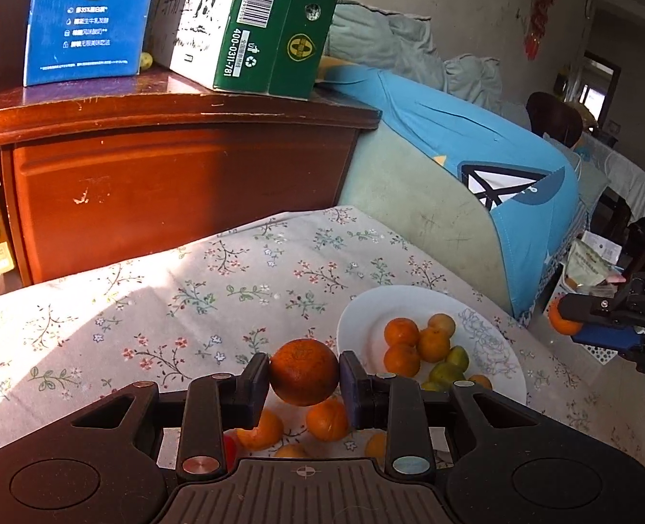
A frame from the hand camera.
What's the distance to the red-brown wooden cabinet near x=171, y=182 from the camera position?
33.7cm
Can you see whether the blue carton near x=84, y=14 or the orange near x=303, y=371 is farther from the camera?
the blue carton
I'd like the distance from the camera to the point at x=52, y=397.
18.8cm
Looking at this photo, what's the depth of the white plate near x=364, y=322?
34.1cm
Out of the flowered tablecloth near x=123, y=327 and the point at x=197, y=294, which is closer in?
the flowered tablecloth near x=123, y=327
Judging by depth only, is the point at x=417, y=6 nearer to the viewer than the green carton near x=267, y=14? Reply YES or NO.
NO
